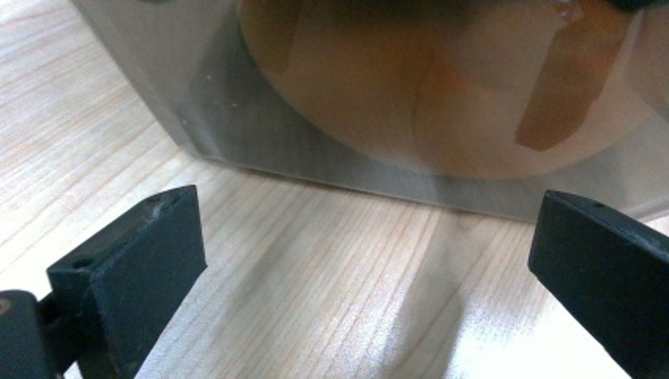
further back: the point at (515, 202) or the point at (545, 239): the point at (515, 202)
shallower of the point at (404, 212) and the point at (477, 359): the point at (477, 359)
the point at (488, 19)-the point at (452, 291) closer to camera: the point at (488, 19)
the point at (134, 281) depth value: 6.5 cm
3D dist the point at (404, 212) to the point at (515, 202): 4.1 cm
